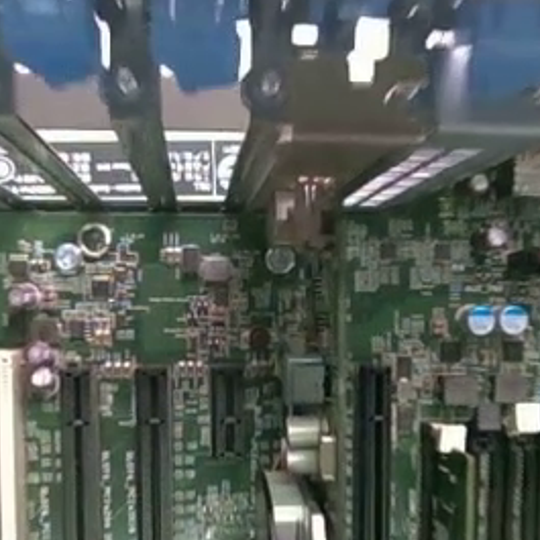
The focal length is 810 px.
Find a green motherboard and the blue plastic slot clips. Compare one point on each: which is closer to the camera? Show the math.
Green motherboard: at (174, 282), depth ≈ 22.5 cm
Blue plastic slot clips: at (51, 25), depth ≈ 10.0 cm
Compare the depths: 10.0 < 22.5
Closer to the camera: blue plastic slot clips
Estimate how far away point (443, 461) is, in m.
0.231
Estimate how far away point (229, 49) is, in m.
0.107
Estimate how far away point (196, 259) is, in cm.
22.4
